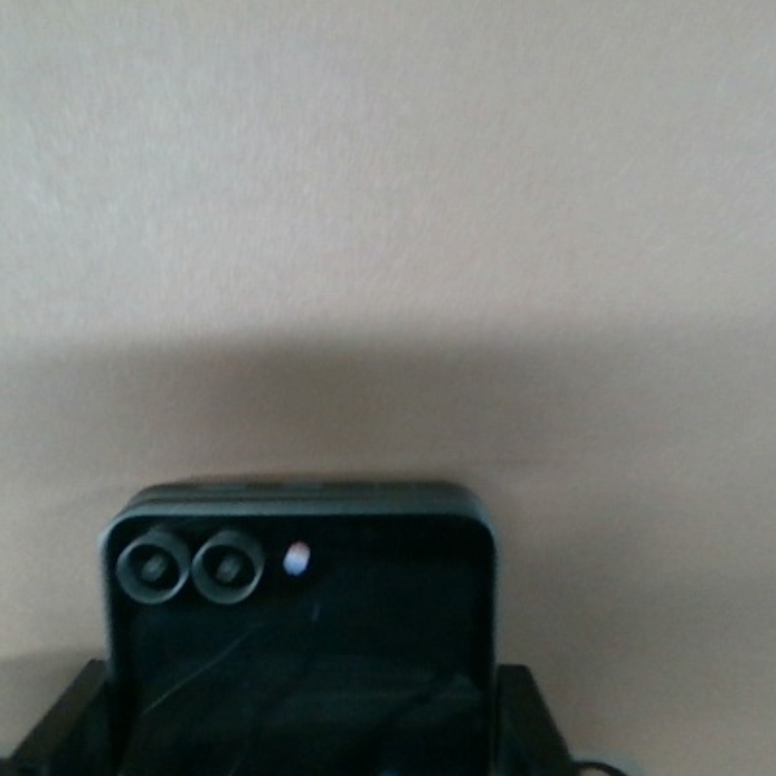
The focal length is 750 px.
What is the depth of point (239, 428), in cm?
15.7
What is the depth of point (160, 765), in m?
0.130
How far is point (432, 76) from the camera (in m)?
0.148
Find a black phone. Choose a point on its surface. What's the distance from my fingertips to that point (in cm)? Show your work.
Where the fingertips would meet: pixel (309, 691), depth ≈ 16.4 cm
Black phone: pixel (301, 630), depth ≈ 12.9 cm
Ahead = object depth − fingertip depth = 12.9 − 16.4 = -3.5 cm
Right of the fingertips ≈ 0.1 cm
Down from the fingertips ≈ -2.4 cm
Total distance = √(ahead² + right² + down²) = √((-3.5)² + 0.1² + (-2.4)²) = 4.2 cm
